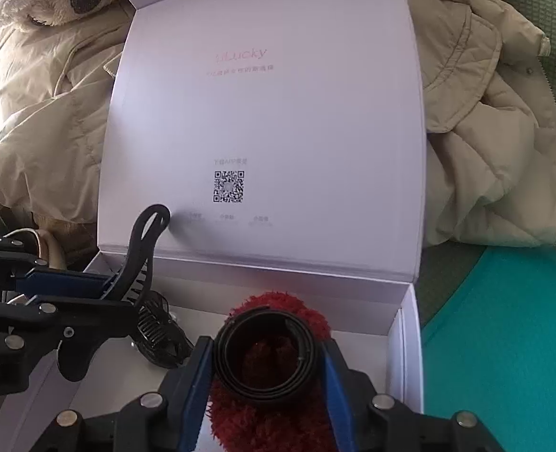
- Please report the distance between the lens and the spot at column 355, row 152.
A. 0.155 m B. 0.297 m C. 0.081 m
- A
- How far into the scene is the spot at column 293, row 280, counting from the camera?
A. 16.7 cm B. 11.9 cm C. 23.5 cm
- A
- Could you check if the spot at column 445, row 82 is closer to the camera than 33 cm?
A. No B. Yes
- B
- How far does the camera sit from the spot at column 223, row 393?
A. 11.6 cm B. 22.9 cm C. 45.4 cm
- A
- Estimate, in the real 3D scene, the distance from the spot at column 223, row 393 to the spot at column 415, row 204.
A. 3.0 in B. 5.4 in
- B
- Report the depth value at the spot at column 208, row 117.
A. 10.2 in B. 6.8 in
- B
